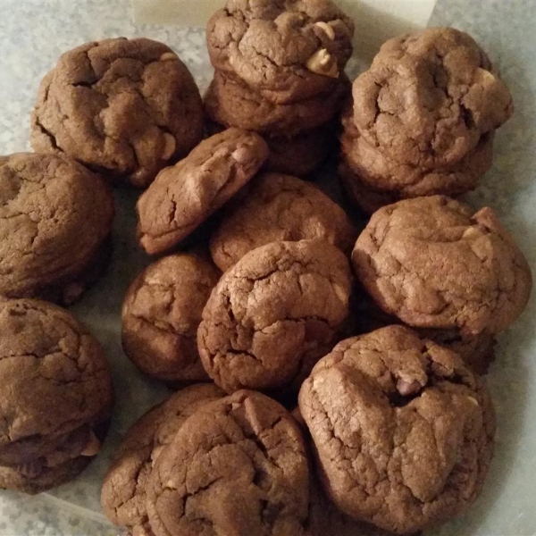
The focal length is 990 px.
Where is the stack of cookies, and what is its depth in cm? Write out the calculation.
Location: (422, 119)
Endpoints: (357, 205), (477, 46)
Apparent size = sqrt((477 - 357)**2 + (205 - 46)**2) = 199 px
Real size ~ 7.1 cm
Depth = focal length * real size / apparent size = 990 * 7.1 / 199 = 35.3 cm
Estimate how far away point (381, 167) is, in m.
0.35
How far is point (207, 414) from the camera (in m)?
0.31
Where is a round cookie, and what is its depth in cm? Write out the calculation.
Location: (399, 430)
Endpoints: (346, 340), (449, 517)
Apparent size = sqrt((449 - 346)**2 + (517 - 340)**2) = 205 px
Real size ~ 6.4 cm
Depth = focal length * real size / apparent size = 990 * 6.4 / 205 = 30.9 cm
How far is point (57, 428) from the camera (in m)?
0.32
